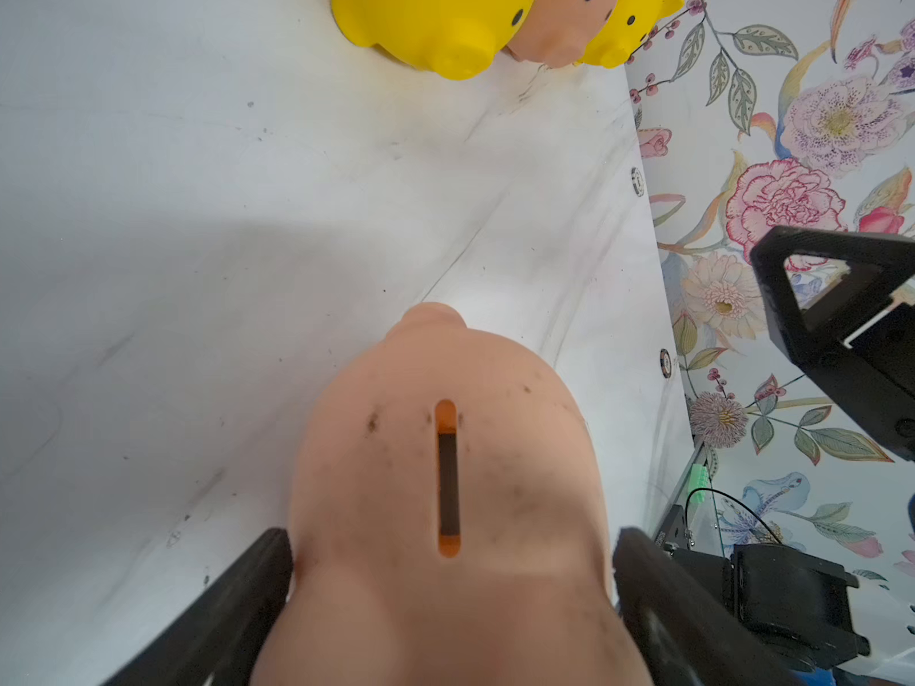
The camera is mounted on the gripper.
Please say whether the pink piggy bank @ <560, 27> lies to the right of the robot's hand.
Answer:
yes
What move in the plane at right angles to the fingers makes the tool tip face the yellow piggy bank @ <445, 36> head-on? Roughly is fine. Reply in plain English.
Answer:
The lateral and vertical move bringing the gripper in line with the yellow piggy bank @ <445, 36> is 0 cm to the left and 12 cm up.
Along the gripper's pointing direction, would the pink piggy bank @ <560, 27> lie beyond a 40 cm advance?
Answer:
no
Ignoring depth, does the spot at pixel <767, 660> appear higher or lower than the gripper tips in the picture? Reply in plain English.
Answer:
In the picture, the spot at pixel <767, 660> appears lower than the gripper tips.
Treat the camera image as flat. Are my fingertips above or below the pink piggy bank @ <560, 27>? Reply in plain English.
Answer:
The fingertips appear below the pink piggy bank @ <560, 27> in the camera image.
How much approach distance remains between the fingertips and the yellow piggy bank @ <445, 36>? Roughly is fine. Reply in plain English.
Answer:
To be level with the yellow piggy bank @ <445, 36>, the gripper must still advance 16 cm.
